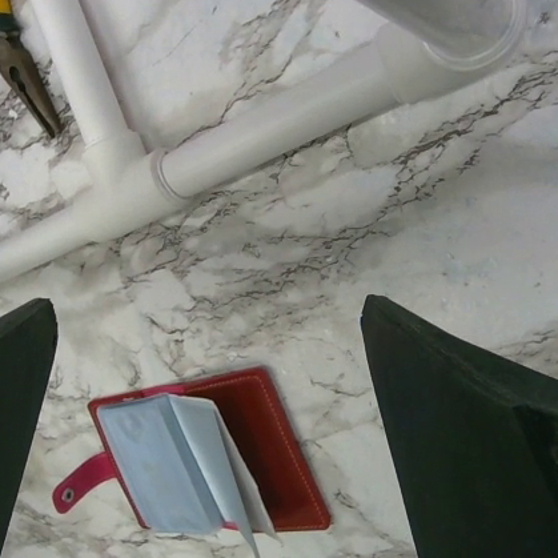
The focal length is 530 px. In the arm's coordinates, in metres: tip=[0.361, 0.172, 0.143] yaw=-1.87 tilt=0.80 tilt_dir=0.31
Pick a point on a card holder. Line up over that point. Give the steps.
Card holder: pixel (244, 394)
Spot straight below the gripper: (349, 226)
Offset right in the image ≈ -0.058 m
Offset up in the image ≈ -0.105 m
Image right, in the arm's axes = (cos(yaw), sin(yaw)) = (cos(-1.87), sin(-1.87)) = (-0.295, -0.956)
Image up, in the arm's axes = (-sin(yaw), cos(yaw)) = (0.956, -0.295)
Move = offset right × image right + offset up × image up = -0.058 × (-0.295, -0.956) + (-0.105) × (0.956, -0.295) = (-0.083, 0.086) m
Target = tip + move = (0.361, 0.172) + (-0.083, 0.086) = (0.278, 0.258) m
Length of the move = √((-0.083)² + 0.086²) = 0.120 m
Lined up to begin with (within 0.02 m)? 0.120 ≥ 0.02, so no
